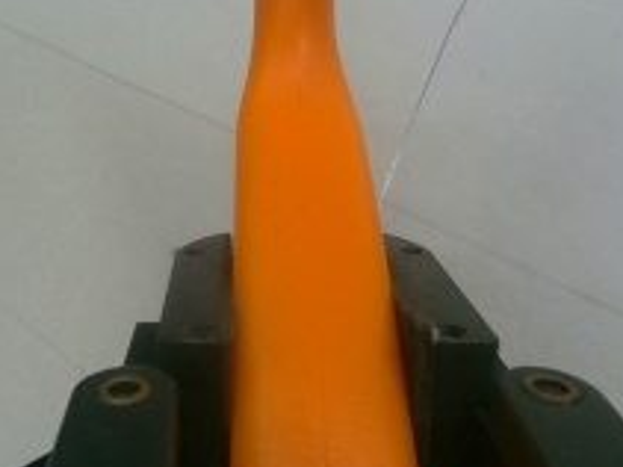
> Distance from camera: which is greater, the spot at [403, 406] or the spot at [87, 214]? Answer in JSON.
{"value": "spot at [87, 214]"}
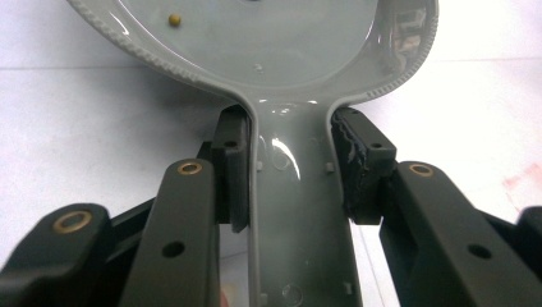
> Distance from camera: which is greater, the grey handle @ [297, 211] or the spot at [73, 133]? Answer in JSON.
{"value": "spot at [73, 133]"}
